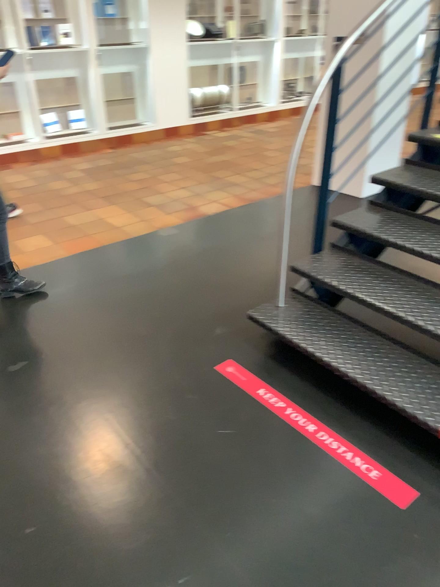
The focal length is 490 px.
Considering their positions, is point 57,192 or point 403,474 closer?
point 403,474

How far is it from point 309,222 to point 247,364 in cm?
183

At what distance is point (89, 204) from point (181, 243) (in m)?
1.20

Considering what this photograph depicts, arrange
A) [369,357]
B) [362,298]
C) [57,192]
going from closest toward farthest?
1. [369,357]
2. [362,298]
3. [57,192]

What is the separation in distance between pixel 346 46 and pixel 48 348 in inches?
77.2

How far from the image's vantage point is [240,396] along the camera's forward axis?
2.13 metres

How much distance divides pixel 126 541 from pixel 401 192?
85.5 inches

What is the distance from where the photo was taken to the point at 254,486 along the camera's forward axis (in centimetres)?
172

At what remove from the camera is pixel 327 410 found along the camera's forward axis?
204 centimetres

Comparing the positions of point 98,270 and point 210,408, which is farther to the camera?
point 98,270

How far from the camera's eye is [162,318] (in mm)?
2699

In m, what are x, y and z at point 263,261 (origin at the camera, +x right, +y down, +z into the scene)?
(0.31, -0.18, 3.35)

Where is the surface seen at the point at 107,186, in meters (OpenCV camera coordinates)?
(-1.09, -0.99, 4.76)

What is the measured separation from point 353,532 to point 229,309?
1.44m

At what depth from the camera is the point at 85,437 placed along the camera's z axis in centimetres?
192

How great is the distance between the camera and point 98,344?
249 cm

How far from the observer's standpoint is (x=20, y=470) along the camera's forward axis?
1780mm

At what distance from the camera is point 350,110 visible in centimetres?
411

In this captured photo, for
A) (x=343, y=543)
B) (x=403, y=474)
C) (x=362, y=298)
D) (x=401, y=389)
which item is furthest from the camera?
(x=362, y=298)

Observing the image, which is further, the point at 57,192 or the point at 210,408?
the point at 57,192

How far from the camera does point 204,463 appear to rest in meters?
1.81

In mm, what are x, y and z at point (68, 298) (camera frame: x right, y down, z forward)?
(-893, 65, 2889)

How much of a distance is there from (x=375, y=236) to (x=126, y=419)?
1.46 metres
